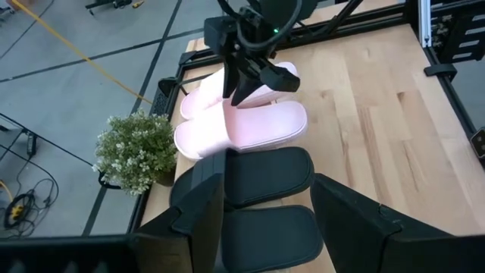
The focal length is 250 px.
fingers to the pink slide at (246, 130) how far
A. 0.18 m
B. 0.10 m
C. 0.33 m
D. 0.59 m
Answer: C
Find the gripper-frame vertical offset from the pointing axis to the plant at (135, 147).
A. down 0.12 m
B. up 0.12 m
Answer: A
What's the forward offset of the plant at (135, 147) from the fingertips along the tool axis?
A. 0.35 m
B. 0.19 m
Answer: A
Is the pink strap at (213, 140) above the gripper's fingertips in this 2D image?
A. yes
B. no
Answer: A
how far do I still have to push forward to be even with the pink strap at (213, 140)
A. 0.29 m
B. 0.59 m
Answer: A
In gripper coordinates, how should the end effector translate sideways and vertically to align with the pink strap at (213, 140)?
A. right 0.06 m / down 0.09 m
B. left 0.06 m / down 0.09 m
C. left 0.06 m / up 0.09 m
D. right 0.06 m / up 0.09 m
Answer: B
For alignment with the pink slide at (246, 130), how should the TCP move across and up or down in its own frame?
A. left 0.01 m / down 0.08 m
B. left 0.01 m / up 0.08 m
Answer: A
